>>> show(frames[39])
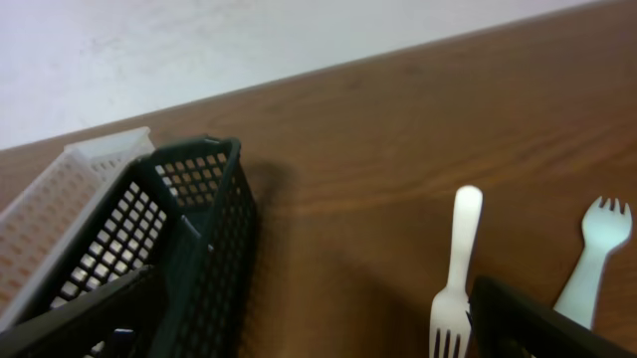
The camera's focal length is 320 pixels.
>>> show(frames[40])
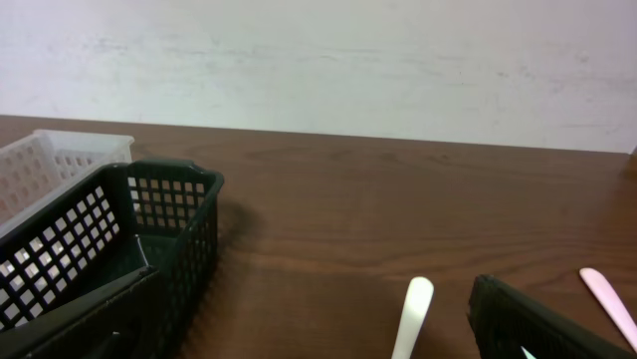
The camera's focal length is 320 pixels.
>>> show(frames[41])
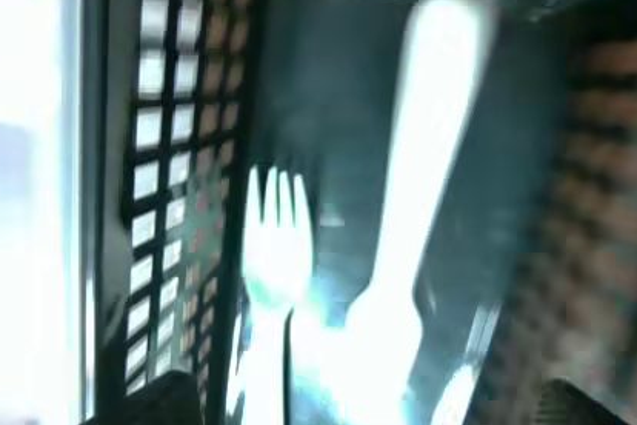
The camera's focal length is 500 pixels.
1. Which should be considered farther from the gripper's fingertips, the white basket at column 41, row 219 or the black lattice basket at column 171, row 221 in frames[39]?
The white basket.
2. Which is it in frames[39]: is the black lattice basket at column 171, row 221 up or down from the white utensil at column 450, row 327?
Up.
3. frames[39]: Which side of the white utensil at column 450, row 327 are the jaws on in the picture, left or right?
Left.
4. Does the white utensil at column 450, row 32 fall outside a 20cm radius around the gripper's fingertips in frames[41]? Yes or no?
No.
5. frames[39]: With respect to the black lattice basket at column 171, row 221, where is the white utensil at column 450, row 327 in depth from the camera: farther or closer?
Closer.
